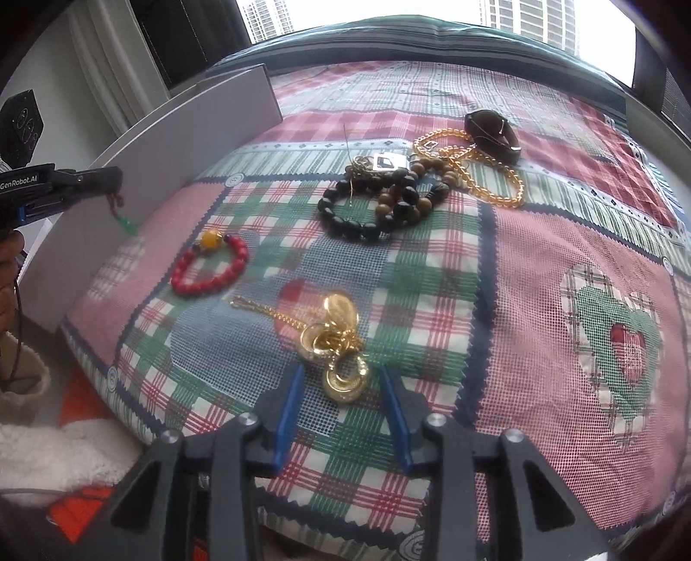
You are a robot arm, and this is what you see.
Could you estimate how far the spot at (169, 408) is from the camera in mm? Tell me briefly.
The depth of the spot at (169, 408) is 128 millimetres.
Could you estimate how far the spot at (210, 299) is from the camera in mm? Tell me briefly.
The depth of the spot at (210, 299) is 172 millimetres.
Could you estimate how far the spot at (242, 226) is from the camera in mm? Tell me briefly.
The depth of the spot at (242, 226) is 209 millimetres.
